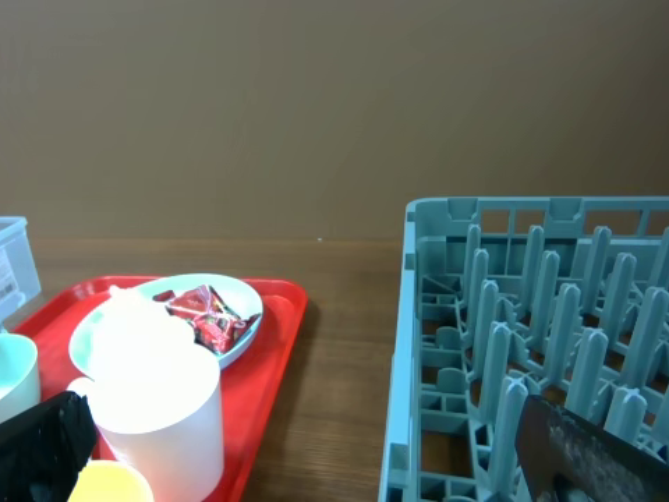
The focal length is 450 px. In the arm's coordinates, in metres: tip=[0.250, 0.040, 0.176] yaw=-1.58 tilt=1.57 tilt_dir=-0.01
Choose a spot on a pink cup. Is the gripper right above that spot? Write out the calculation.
Pink cup: at (154, 406)
Going straight down, the gripper lands: below the image
Offset right in the image ≈ -0.090 m
Offset up in the image ≈ 0.118 m
Image right, in the arm's axes = (cos(yaw), sin(yaw)) = (cos(-1.58), sin(-1.58)) = (-0.009, -1.000)
Image up, in the arm's axes = (-sin(yaw), cos(yaw)) = (1.000, -0.009)
Move = offset right · image right + offset up · image up = -0.090 · (-0.009, -1.000) + 0.118 · (1.000, -0.009) = (0.119, 0.089) m
Goal = tip + move = (0.250, 0.040) + (0.119, 0.089) = (0.369, 0.129) m
Distance to move = √(0.119² + 0.089²) = 0.149 m
Lined up (within 0.02 m)? 0.149 ≥ 0.02, so no
